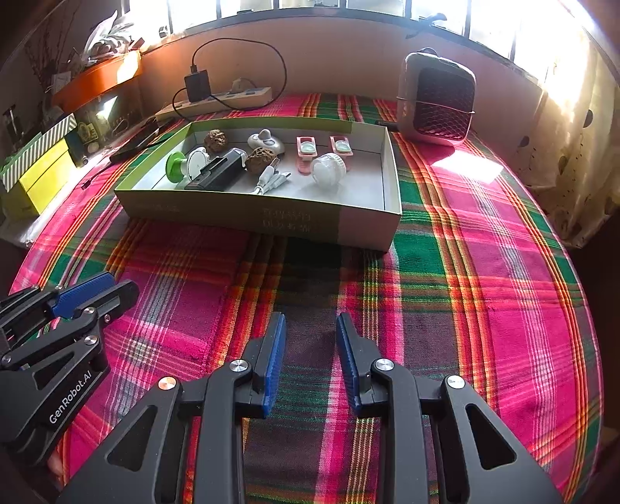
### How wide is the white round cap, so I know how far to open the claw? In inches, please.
approximately 1 inch

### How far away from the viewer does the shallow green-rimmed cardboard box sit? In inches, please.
approximately 6 inches

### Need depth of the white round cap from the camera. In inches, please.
approximately 7 inches

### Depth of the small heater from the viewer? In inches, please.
approximately 9 inches

